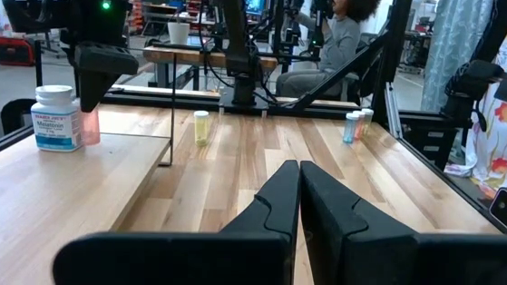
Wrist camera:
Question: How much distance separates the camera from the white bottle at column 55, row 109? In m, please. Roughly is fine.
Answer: 0.38 m

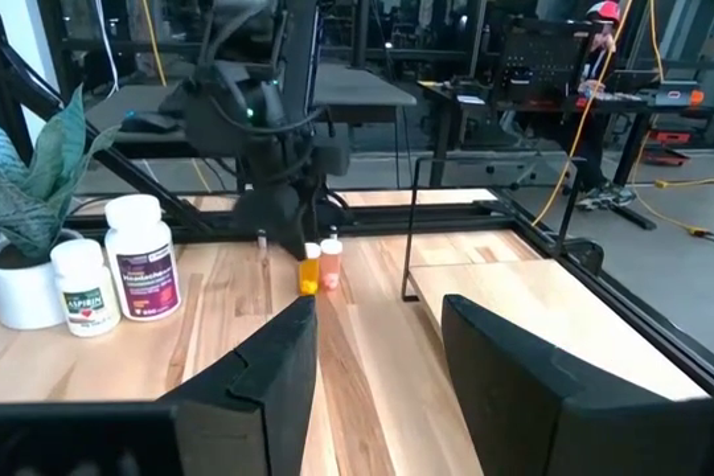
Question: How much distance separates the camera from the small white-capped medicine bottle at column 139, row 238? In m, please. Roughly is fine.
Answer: 0.43 m

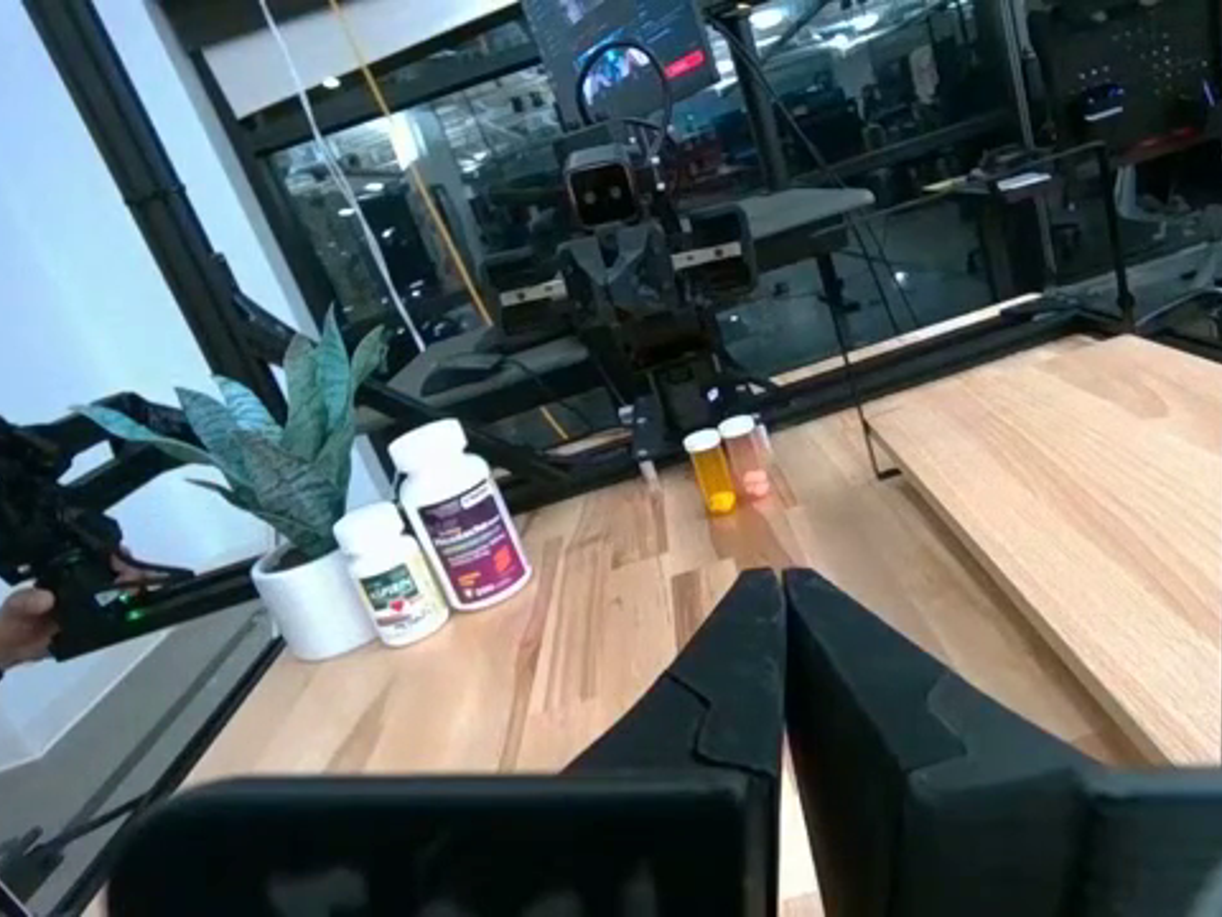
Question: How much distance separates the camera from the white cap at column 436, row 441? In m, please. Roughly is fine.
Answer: 0.57 m

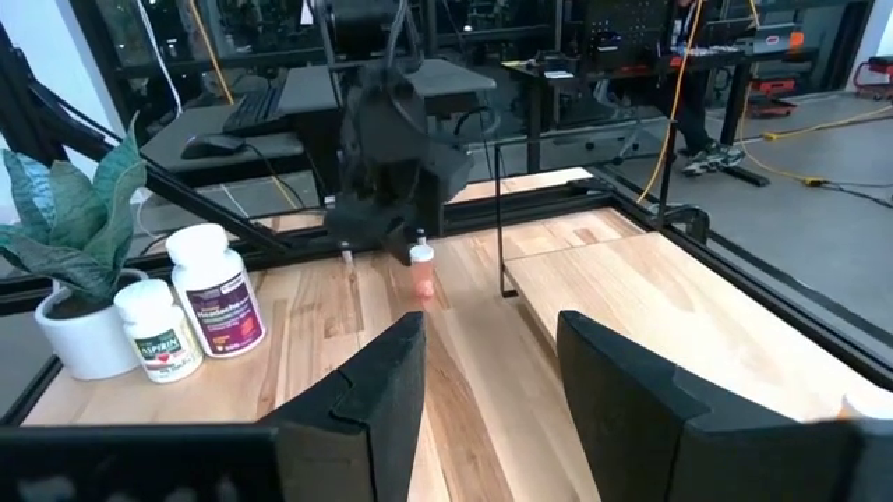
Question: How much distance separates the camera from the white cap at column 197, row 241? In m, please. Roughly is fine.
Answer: 0.42 m

